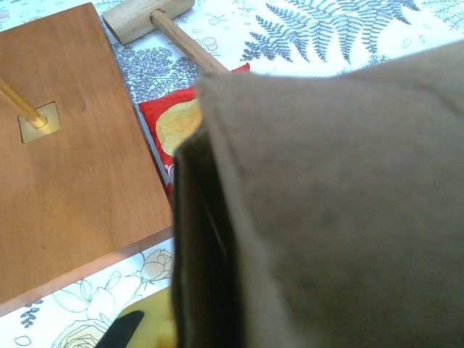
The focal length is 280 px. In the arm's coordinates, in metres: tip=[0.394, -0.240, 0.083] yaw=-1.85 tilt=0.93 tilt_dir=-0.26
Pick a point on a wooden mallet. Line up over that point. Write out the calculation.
Wooden mallet: at (149, 18)
Going straight down, the gripper lands at: (242, 290)
Error right in the image ≈ -0.069 m
Error up in the image ≈ 0.200 m
Image right, in the arm's axes = (cos(yaw), sin(yaw)) = (cos(-1.85), sin(-1.85)) = (-0.276, -0.961)
Image up, in the arm's axes = (-sin(yaw), cos(yaw)) = (0.961, -0.276)
Move = error right · image right + error up · image up = -0.069 · (-0.276, -0.961) + 0.200 · (0.961, -0.276) = (0.211, 0.011) m
Target = tip + move = (0.394, -0.240) + (0.211, 0.011) = (0.605, -0.229) m
Length of the move = √(0.211² + 0.011²) = 0.211 m
Lined up to begin with (within 0.02 m)? 0.211 ≥ 0.02, so no
